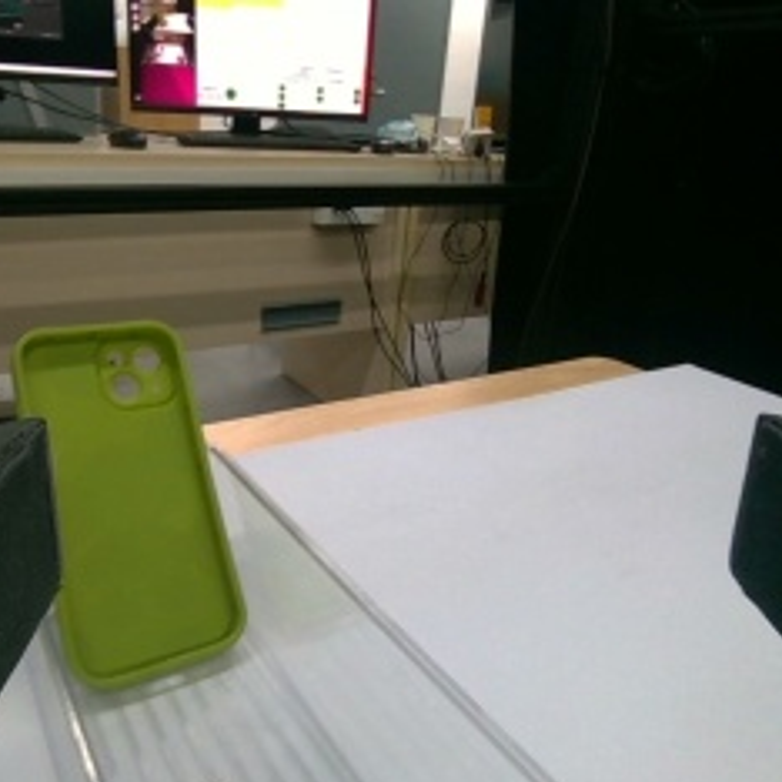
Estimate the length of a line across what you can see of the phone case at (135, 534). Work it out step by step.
Physical size ≈ 15.3 cm
Edge pixels: (93, 325), (164, 672)
Size in pixels = √((164 - 93)² + (672 - 325)²) = 354 px
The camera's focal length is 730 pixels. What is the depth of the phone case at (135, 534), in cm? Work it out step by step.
Distance from the camera = focal length × physical size / size in pixels = 730 × 15.3 / 354 = 31.6 cm
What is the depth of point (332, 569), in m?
0.258
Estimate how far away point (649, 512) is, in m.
0.452
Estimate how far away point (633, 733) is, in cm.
28.6
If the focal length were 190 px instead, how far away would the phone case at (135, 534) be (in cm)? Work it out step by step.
Distance from the camera = focal length × physical size / size in pixels = 190 × 15.3 / 354 = 8.2 cm
